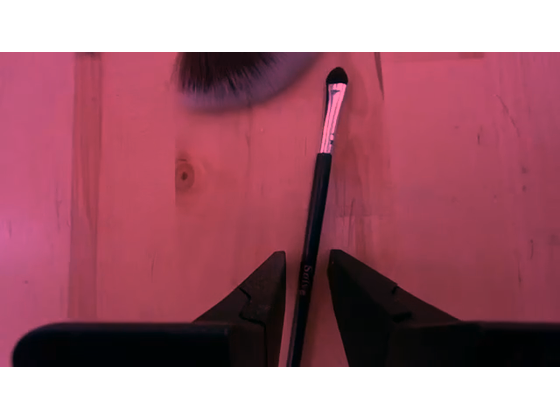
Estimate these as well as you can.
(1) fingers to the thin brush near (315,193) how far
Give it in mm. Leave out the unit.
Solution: 27
